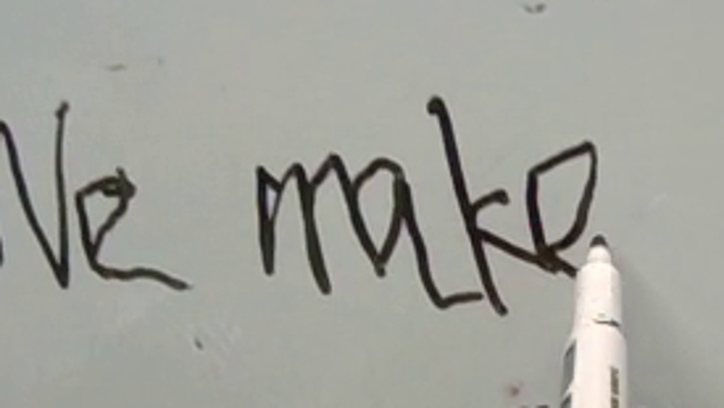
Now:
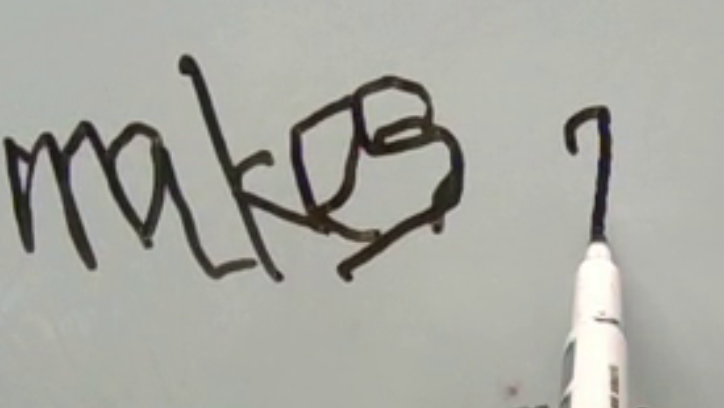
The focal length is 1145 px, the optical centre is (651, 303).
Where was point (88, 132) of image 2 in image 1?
[335, 165]
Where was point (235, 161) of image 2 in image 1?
[472, 199]
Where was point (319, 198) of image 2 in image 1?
[550, 238]
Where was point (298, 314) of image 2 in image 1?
[516, 346]
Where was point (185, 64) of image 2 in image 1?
[434, 105]
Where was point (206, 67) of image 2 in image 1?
[453, 108]
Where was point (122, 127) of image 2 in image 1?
[368, 161]
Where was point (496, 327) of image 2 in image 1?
[714, 368]
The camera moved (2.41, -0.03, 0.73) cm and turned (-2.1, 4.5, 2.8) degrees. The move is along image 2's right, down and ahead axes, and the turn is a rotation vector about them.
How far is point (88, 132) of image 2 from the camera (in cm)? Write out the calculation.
Match in image 1: (335, 165)
Lens distortion: small
With the camera's turn undone = (335, 165) rotated by (2.1, -4.5, -2.8) degrees = (226, 136)
Parallax in x = 226 - 88 = 138 px
Pixels from centre = 226 - 651 = -425 px
Depth = (focal length * move right - pixels from centre * move ahead) / parallax = (1145 * 2.41 - (-425) * 0.73) / 138 = (2759.45 - (-310.25)) / 138 = 3069.7 / 138 = 22.2 cm
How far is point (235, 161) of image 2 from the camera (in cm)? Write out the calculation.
Match in image 1: (472, 199)
Lens distortion: small
With the camera's turn undone = (472, 199) rotated by (2.1, -4.5, -2.8) degrees = (372, 166)
Parallax in x = 372 - 235 = 137 px
Pixels from centre = 372 - 651 = -279 px
Depth = (focal length * move right - pixels from centre * move ahead) / parallax = (1145 * 2.41 - (-279) * 0.73) / 137 = (2759.45 - (-203.67)) / 137 = 2963.12 / 137 = 21.6 cm
